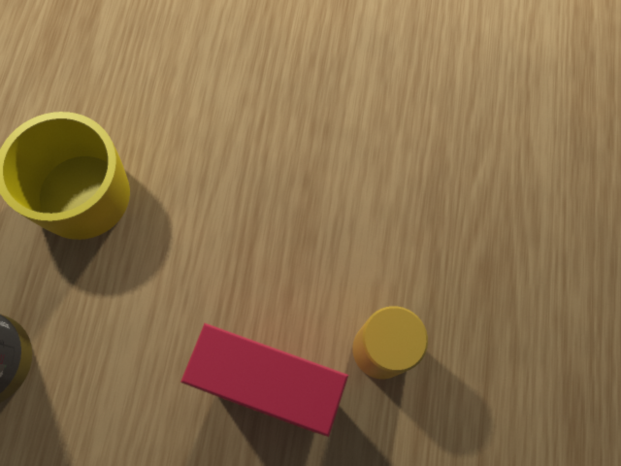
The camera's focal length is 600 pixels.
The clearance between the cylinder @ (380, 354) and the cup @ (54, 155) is 15.3 cm.
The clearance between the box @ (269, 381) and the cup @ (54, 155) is 10.3 cm.
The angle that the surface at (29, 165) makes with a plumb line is 5°.
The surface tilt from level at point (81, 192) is 0°.
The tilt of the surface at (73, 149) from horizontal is 84°.
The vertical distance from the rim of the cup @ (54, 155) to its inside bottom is 4.3 cm.
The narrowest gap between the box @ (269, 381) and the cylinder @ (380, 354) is 2.3 cm.
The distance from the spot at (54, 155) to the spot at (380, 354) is 22.5 cm.
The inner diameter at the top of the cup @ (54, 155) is 5.5 cm.
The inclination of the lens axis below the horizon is 72°.
